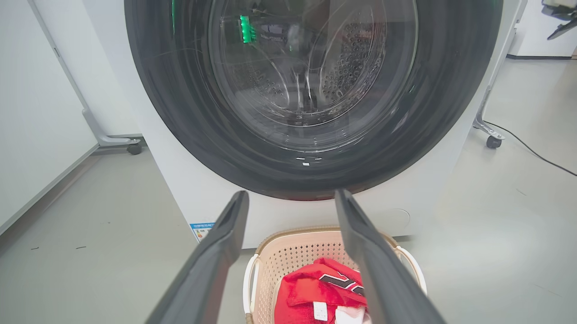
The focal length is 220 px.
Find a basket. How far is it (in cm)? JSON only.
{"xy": [293, 234], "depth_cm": 45.6}
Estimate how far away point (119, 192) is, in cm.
77.3
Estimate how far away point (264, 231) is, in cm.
52.7
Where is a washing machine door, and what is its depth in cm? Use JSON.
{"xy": [180, 113], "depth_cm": 31.8}
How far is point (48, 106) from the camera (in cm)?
70.0
